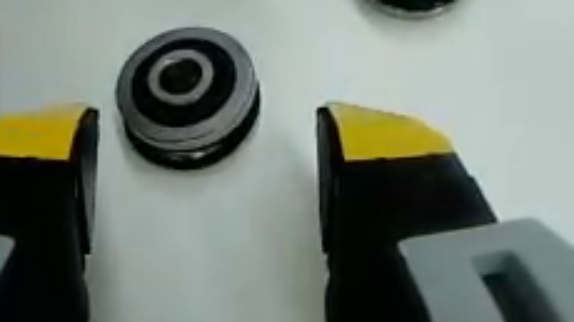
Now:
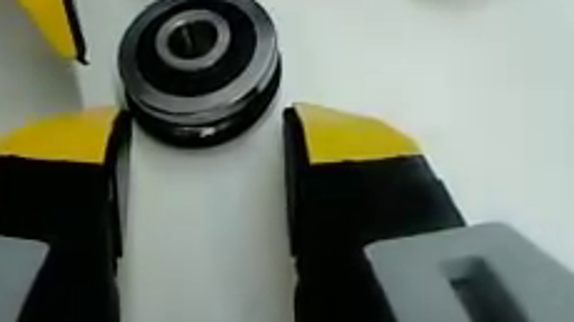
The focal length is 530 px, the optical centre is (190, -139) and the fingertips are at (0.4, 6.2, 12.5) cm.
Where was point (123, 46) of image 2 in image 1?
[120, 81]
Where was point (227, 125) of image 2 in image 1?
[214, 149]
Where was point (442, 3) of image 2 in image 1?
[407, 34]
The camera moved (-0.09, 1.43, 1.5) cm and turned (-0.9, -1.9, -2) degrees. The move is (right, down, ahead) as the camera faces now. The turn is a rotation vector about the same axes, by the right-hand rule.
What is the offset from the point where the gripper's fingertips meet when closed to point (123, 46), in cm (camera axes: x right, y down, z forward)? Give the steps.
Match in image 1: (120, 81)
Lens distortion: too large to triangulate
Depth ≈ 13.6 cm
Right of the camera ≈ -1.8 cm
Down from the camera ≈ 5.0 cm
From the fingertips = (right, down, depth) - fingertips = (-1.8, 5.0, 13.6) - (0.4, 6.2, 12.5) = (-2.2, -1.2, 1.1) cm
Is that point where the fingertips would close? maybe
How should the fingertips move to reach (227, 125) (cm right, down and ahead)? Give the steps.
Match in image 1: (214, 149)
Lens distortion: too large to triangulate
Depth ≈ 11.7 cm
Right of the camera ≈ 0.9 cm
Down from the camera ≈ 6.4 cm
From the fingertips = (right, down, depth) - fingertips = (0.9, 6.4, 11.7) - (0.4, 6.2, 12.5) = (0.5, 0.2, -0.8) cm
Is that point where the fingertips would close? yes
